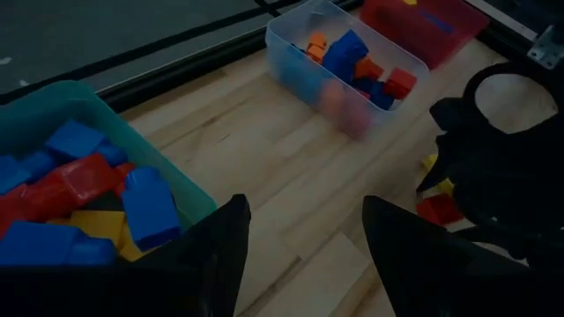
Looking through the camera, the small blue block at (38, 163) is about 23.3 cm away.
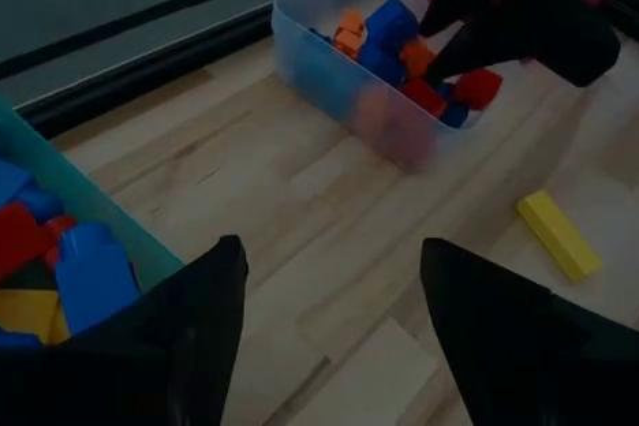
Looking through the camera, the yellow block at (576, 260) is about 32.9 cm away.
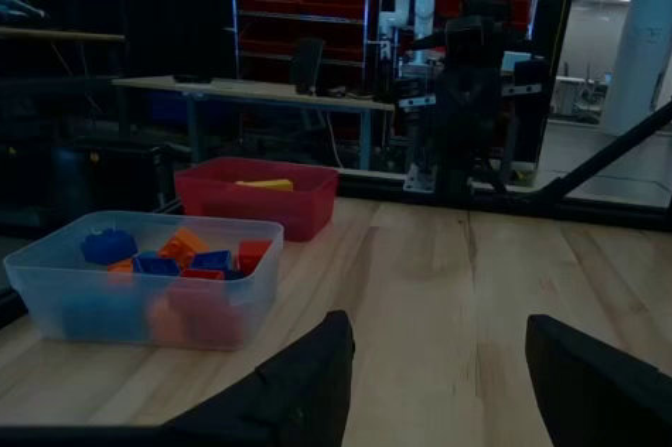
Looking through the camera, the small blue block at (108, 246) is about 41.3 cm away.
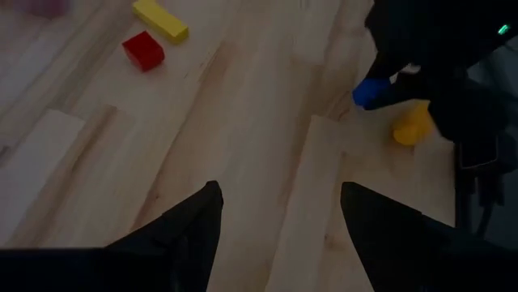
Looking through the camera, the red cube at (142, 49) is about 29.3 cm away.
